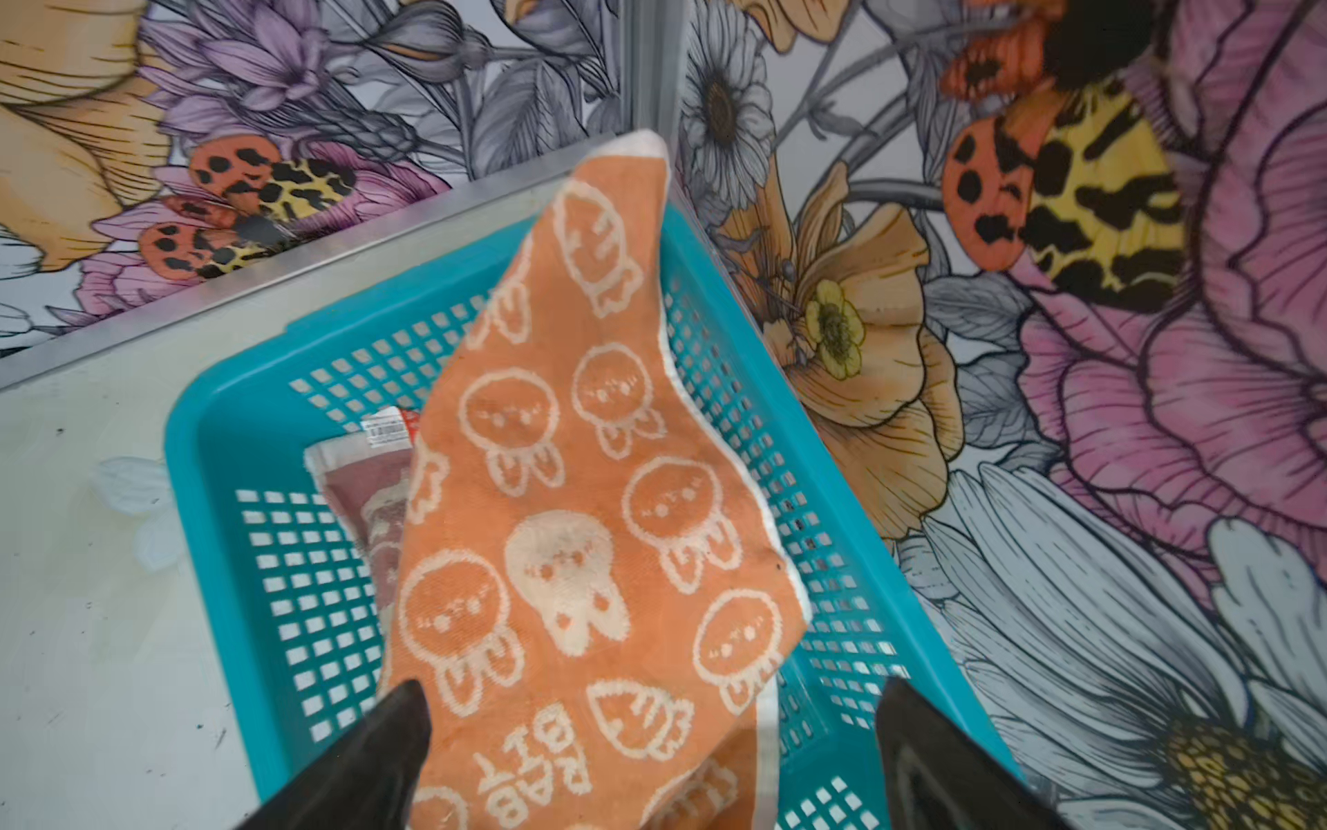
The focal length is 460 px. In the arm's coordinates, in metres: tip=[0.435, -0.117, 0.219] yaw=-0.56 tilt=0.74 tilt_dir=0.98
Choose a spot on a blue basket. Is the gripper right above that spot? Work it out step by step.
Blue basket: at (356, 358)
Where the gripper would land: (638, 633)
Error right in the image: about -0.146 m
Error up in the image: about 0.125 m
Image right, in the arm's axes = (cos(yaw), sin(yaw)) = (cos(-0.56), sin(-0.56)) = (0.847, -0.531)
Image up, in the arm's axes = (-sin(yaw), cos(yaw)) = (0.531, 0.847)
Move = error right * image right + error up * image up = -0.146 * (0.847, -0.531) + 0.125 * (0.531, 0.847) = (-0.057, 0.183) m
Target = tip + move = (0.435, -0.117) + (-0.057, 0.183) = (0.378, 0.066) m
Distance to move = sqrt((-0.057)^2 + 0.183^2) = 0.192 m
Lined up (within 0.02 m)? 0.192 >= 0.02, so no
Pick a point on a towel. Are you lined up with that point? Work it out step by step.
Towel: at (605, 609)
Where the gripper would land: (638, 633)
Error right in the image: about -0.016 m
Error up in the image: about 0.010 m
Image right, in the arm's axes = (cos(yaw), sin(yaw)) = (cos(-0.56), sin(-0.56)) = (0.847, -0.531)
Image up, in the arm's axes = (-sin(yaw), cos(yaw)) = (0.531, 0.847)
Move = error right * image right + error up * image up = -0.016 * (0.847, -0.531) + 0.010 * (0.531, 0.847) = (-0.008, 0.017) m
Target = tip + move = (0.435, -0.117) + (-0.008, 0.017) = (0.427, -0.100) m
Distance to move = sqrt((-0.008)^2 + 0.017^2) = 0.019 m
Lined up (within 0.02 m)? 0.019 < 0.02, so yes
